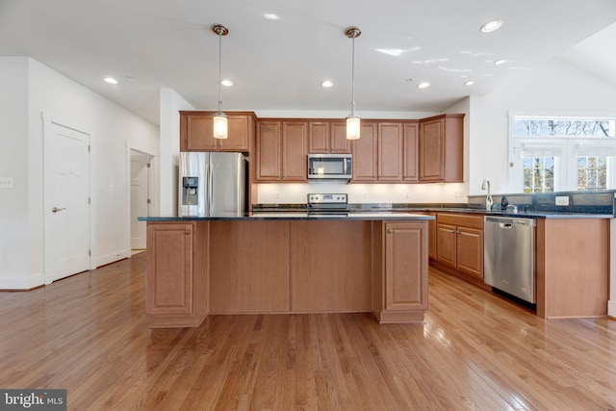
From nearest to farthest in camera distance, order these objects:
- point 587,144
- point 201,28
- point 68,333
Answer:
point 68,333, point 201,28, point 587,144

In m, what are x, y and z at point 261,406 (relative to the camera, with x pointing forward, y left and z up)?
(1.33, 0.23, -0.99)

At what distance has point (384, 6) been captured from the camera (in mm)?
2211

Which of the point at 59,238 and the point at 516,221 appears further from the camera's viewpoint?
the point at 59,238

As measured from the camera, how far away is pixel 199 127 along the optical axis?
4141 mm

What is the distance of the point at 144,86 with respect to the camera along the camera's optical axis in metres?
3.83

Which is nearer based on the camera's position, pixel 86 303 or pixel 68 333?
pixel 68 333

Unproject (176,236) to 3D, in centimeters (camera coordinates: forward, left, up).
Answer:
(212, 103, -24)

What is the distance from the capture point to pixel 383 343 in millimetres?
1929

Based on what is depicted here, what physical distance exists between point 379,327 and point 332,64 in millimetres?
2857

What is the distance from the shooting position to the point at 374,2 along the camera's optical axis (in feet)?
7.11

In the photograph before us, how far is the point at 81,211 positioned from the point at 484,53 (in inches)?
220

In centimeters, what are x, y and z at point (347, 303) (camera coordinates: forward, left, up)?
(246, -36, -90)

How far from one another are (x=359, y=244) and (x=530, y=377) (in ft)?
4.48

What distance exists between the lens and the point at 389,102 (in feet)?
14.7

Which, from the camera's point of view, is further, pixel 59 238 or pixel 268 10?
pixel 59 238

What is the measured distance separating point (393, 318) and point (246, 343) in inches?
47.2

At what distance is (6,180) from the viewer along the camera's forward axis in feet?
10.2

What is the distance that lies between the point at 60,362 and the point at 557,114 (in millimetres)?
6569

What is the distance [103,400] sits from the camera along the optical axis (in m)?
1.37

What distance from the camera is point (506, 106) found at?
4.26m

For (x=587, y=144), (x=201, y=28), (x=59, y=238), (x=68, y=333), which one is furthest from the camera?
(x=587, y=144)

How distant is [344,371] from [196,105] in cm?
455
